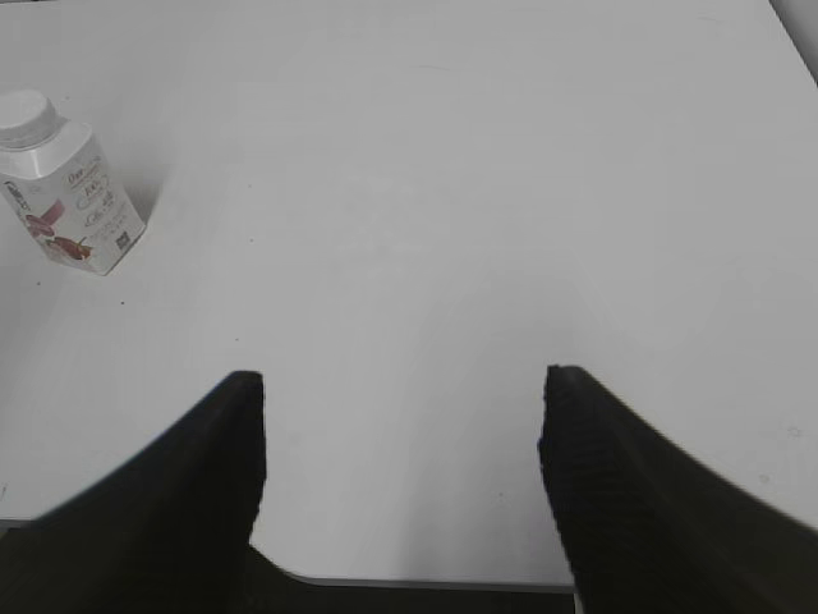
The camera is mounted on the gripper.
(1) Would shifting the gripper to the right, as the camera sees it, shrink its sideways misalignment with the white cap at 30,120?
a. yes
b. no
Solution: b
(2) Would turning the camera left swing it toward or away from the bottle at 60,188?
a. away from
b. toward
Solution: b
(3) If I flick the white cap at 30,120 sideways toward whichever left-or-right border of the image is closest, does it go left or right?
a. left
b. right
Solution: a
